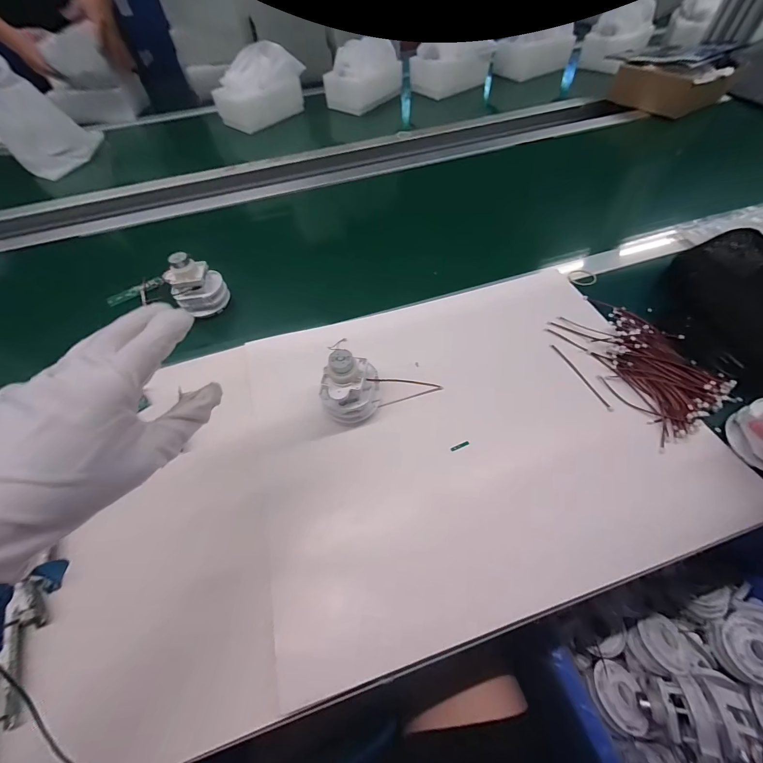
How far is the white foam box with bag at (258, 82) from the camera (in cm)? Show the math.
Endpoints: (256, 41), (255, 133)
Actual size ≈ 25.0 cm
Size in pixels = sqrt((256 - 255)^2 + (133 - 41)^2) = 92 px
Focal length ≈ 330 px
Depth = focal length * actual size / size in pixels = 330 * 25.0 / 92 = 89.7 cm
